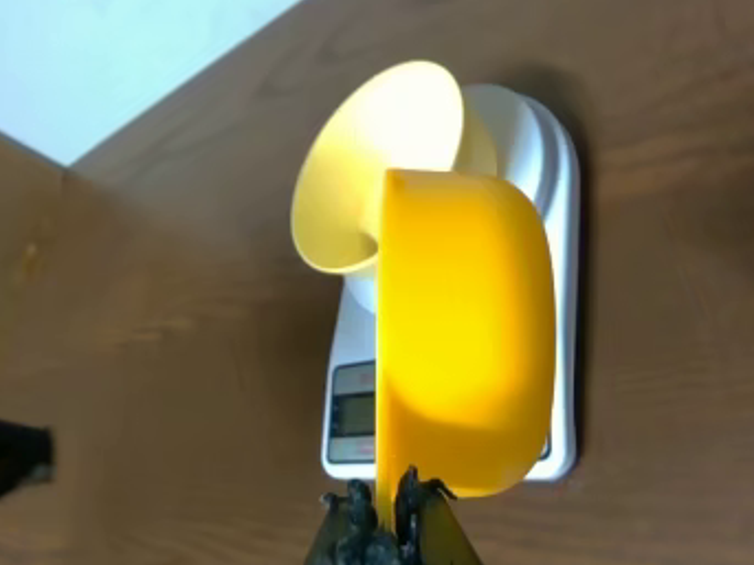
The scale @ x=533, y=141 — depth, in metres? 0.356 m.
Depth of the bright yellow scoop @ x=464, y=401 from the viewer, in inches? 4.3 in.
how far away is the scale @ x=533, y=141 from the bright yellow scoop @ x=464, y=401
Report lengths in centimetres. 27.2 cm.
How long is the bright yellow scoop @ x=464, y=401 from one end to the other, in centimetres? 5.5 cm.
